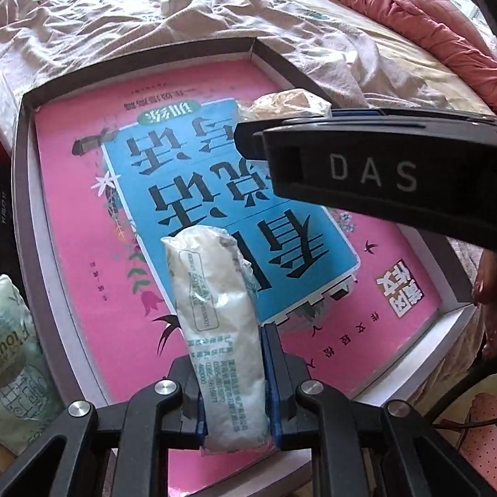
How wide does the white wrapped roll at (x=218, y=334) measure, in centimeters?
2.2 centimeters
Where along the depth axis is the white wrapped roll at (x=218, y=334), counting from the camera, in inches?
3.2 inches
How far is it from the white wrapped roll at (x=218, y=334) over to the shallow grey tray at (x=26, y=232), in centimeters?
11.9 centimeters
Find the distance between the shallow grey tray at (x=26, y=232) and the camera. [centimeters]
11.9 centimeters
